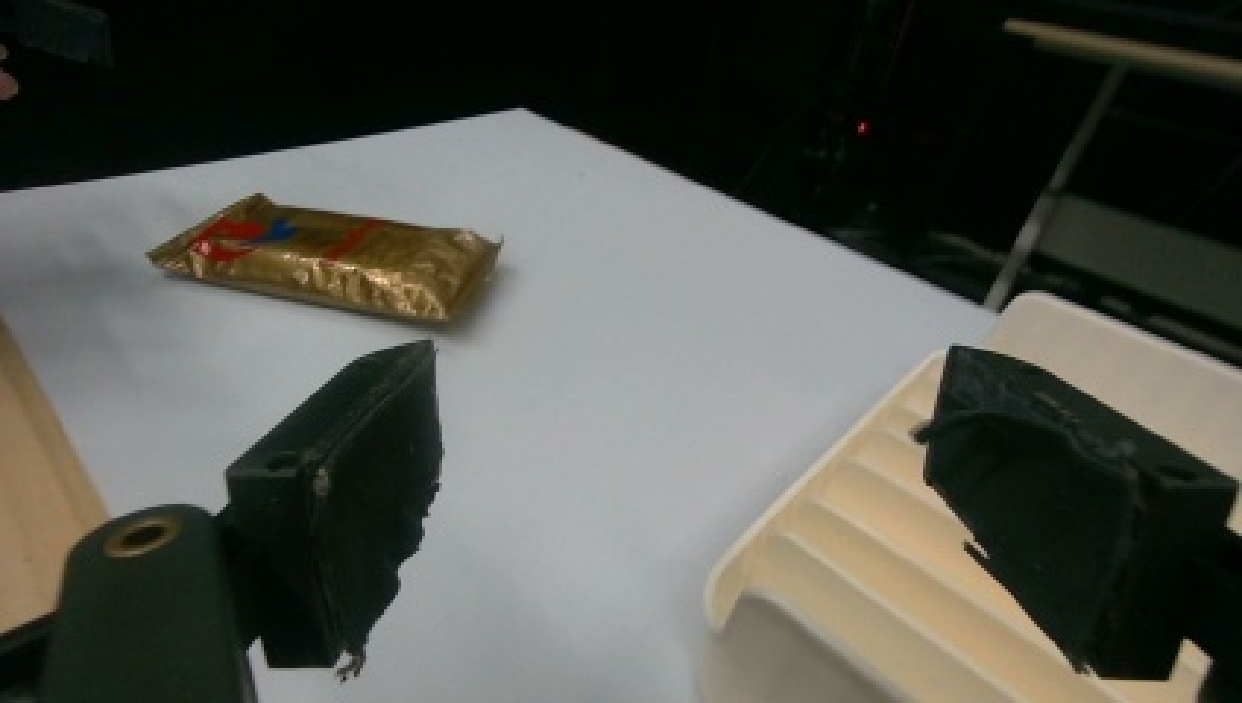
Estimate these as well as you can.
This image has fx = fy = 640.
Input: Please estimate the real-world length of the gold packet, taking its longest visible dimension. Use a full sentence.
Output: The length of the gold packet is about 18.8 cm.
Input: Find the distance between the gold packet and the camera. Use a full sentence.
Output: The distance from the camera to the gold packet is 37.2 cm.
